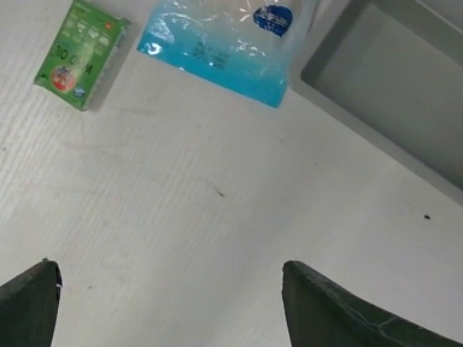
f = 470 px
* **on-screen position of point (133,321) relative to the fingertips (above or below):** below
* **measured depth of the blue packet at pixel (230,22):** 277 millimeters
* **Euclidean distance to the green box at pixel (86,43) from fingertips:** 178 millimeters
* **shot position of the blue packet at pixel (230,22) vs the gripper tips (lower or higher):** higher
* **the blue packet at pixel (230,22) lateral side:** right
